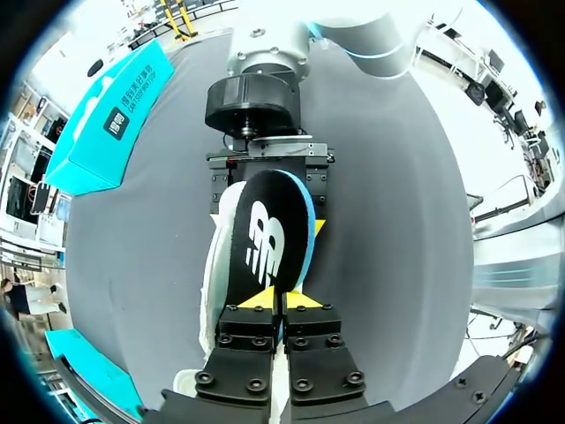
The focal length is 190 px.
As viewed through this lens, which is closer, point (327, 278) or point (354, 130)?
point (327, 278)

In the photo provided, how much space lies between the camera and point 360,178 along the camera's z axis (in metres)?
0.23

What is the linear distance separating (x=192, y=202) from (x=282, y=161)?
137 mm

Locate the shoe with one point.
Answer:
[216, 266]

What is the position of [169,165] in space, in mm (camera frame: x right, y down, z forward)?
(-182, -83, 259)

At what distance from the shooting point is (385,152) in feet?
0.78

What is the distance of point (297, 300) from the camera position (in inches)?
3.71

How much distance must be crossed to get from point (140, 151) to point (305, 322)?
1.289 feet

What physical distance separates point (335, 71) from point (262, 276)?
40.4 centimetres

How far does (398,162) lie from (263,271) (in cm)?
25.3

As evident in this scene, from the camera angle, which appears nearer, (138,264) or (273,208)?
(273,208)

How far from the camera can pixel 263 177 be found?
0.11 m

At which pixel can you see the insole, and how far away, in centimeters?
(269, 239), 11.2 centimeters

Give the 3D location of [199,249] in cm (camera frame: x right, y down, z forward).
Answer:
(-10.7, 4.3, 22.5)

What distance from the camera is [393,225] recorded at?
0.21 meters

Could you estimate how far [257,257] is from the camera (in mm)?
111

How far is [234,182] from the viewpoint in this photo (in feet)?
0.80

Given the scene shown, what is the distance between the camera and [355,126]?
252 mm
